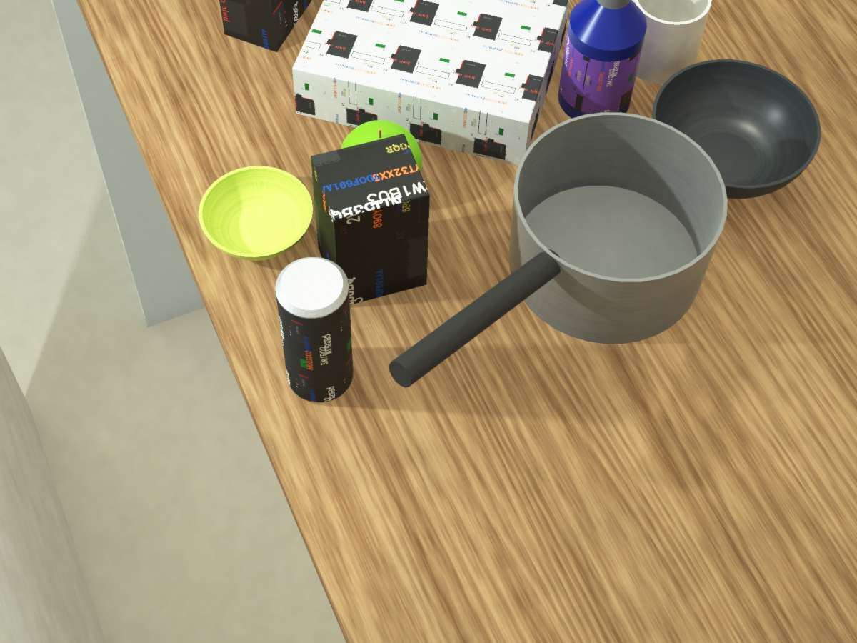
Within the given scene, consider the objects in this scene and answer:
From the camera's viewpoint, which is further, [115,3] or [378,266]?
[115,3]

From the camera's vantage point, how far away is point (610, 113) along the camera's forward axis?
111.4 cm

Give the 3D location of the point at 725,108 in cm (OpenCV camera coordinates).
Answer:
(27.2, -19.5, 122.8)

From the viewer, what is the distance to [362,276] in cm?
109.1

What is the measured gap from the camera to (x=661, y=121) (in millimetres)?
1197

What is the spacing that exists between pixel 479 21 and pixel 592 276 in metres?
0.313

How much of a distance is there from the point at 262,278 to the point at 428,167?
18.6 centimetres

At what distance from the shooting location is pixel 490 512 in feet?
3.356

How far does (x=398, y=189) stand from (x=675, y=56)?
0.349 metres

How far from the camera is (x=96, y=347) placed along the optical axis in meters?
2.142

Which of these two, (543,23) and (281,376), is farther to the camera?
(543,23)

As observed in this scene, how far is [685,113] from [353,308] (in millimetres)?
360

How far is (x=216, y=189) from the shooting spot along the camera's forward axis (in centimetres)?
115.0

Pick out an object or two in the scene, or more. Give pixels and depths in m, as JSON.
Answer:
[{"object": "bowl", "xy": [743, 122], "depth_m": 1.226}]

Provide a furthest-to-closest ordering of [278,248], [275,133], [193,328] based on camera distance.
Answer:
1. [193,328]
2. [275,133]
3. [278,248]

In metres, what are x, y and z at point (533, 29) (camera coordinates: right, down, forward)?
(0.095, -0.263, 1.210)

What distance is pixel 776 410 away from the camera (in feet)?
3.529

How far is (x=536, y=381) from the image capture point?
3.560 ft
